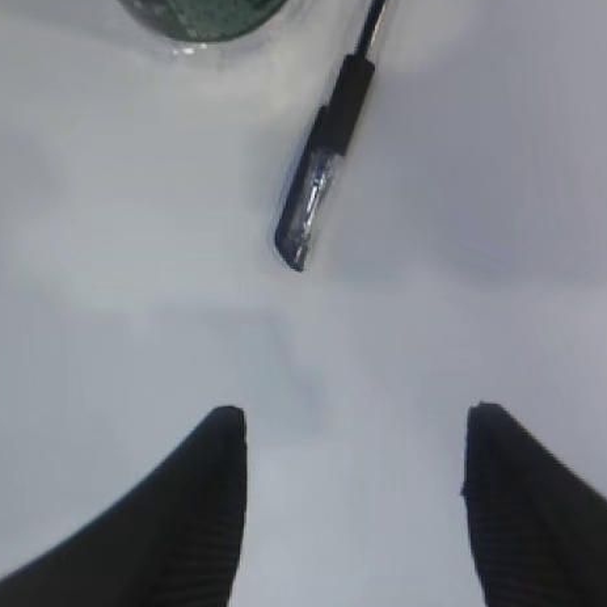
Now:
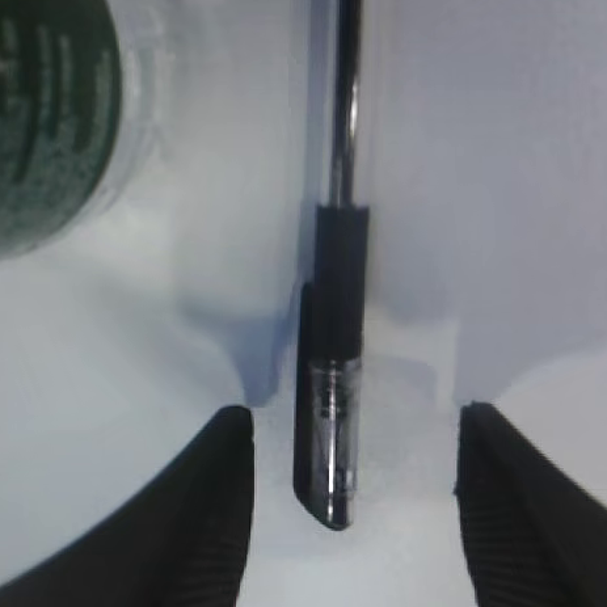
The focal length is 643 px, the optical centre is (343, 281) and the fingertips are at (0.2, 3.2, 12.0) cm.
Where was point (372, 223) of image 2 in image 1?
[375, 76]
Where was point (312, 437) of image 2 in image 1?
[299, 201]
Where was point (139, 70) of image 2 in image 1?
out of view
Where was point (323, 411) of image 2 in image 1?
[314, 182]
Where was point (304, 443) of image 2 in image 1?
[291, 206]
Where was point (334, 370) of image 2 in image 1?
[330, 157]
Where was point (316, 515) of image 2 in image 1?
[285, 257]
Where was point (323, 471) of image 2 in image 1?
[300, 224]
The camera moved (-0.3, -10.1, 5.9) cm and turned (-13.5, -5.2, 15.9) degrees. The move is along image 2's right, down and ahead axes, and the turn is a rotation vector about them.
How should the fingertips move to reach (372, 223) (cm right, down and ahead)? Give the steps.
Same point in image 1: (375, 76)
Lens distortion: small
Without the rotation = (375, 76) rotated by (13.5, 5.2, -15.9) degrees = (353, -117)
Parallax in y = -117 - 223 = -340 px
Pixels from centre = -117 - 281 = -398 px
Depth = (focal length · move down - pixels from centre · move ahead) / parallax = (643 · (-10.1) - (-398) · 5.9) / (-340) = (-6494.3 - (-2348.2)) / (-340) = -4146.1 / (-340) = 12.2 cm
Right of the camera = (x - centre x) · depth / focal length = (372 - 343) · 12.2 / 643 = 0.6 cm
Down from the camera = (y - centre y) · depth / focal length = (223 - 281) · 12.2 / 643 = -1.1 cm
From the fingertips = (right, down, depth) - fingertips = (0.6, -1.1, 12.2) - (0.2, 3.2, 12.0) = (0.4, -4.3, 0.2) cm
Between the fingers? no
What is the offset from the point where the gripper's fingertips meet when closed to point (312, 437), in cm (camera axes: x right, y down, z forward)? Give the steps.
Same point in image 1: (299, 201)
Lens distortion: small
Without the rotation = (299, 201) rotated by (13.5, 5.2, -15.9) degrees = (313, 50)
Parallax in y = 50 - 437 = -387 px
Pixels from centre = 50 - 281 = -231 px
Depth = (focal length · move down - pixels from centre · move ahead) / parallax = (643 · (-10.1) - (-231) · 5.9) / (-387) = (-6494.3 - (-1362.9)) / (-387) = -5131.4 / (-387) = 13.3 cm
Right of the camera = (x - centre x) · depth / focal length = (312 - 343) · 13.3 / 643 = -0.6 cm
Down from the camera = (y - centre y) · depth / focal length = (437 - 281) · 13.3 / 643 = 3.2 cm
From the fingertips = (right, down, depth) - fingertips = (-0.6, 3.2, 13.3) - (0.2, 3.2, 12.0) = (-0.8, 0.0, 1.3) cm
Between the fingers? maybe
